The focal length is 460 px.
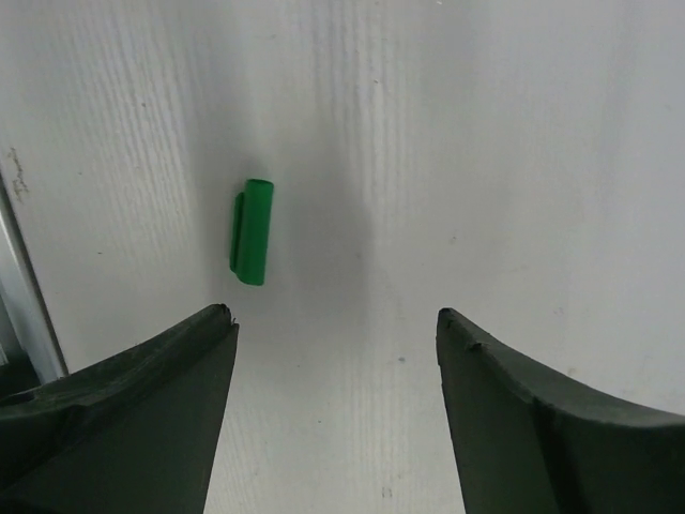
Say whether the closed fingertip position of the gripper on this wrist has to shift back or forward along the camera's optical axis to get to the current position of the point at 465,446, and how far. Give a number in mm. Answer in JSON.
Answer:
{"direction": "back", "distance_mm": 40}

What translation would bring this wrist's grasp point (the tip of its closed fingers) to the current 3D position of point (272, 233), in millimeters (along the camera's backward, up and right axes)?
(-45, 28, -26)

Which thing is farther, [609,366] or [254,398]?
[609,366]

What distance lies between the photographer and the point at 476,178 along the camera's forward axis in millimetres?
200

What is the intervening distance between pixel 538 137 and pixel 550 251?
0.180 feet

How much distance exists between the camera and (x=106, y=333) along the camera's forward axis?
19.7 centimetres

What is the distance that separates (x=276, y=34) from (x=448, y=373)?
0.13m

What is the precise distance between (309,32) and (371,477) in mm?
218

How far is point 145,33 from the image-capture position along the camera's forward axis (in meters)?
0.16

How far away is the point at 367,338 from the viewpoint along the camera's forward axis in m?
0.22

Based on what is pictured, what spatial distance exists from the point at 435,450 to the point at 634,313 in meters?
0.13

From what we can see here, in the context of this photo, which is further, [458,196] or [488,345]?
[458,196]

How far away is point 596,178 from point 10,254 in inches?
9.81

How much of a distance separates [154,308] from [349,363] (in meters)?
0.09

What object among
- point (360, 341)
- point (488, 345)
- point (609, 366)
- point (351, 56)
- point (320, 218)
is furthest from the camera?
point (609, 366)

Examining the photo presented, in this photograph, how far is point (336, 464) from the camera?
242mm

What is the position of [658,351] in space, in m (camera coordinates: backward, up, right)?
(-0.253, -0.053, 0.177)

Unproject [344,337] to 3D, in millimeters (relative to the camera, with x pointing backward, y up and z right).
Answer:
(-217, -38, 1)

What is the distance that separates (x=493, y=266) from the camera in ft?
0.71

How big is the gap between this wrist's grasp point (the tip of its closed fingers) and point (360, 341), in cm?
7.4

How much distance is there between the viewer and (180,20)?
6.38 inches

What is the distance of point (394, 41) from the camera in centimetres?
17.5

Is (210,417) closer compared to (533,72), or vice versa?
(210,417)

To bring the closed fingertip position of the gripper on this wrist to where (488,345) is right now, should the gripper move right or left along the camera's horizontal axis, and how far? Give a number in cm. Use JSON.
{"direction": "right", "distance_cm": 3.7}

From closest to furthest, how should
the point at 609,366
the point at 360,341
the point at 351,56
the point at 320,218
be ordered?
1. the point at 351,56
2. the point at 320,218
3. the point at 360,341
4. the point at 609,366

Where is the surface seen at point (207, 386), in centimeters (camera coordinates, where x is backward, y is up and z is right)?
(-12.0, -3.3, -3.5)

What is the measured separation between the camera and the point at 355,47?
174 millimetres
